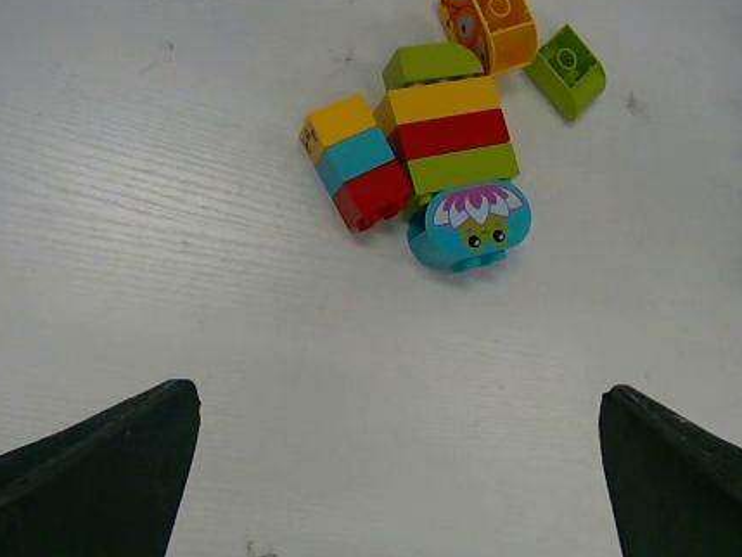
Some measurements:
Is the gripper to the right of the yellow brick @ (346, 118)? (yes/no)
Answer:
Yes
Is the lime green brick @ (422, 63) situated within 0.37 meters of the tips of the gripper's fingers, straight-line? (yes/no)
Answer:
Yes
